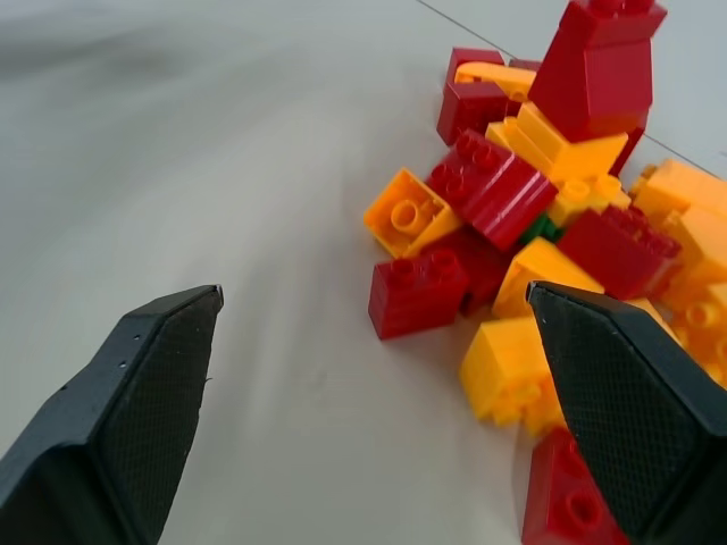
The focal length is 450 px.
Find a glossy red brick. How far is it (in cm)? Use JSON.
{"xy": [417, 292], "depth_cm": 15.1}
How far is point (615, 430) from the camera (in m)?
0.071
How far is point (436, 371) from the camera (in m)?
0.160
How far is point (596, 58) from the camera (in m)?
0.151
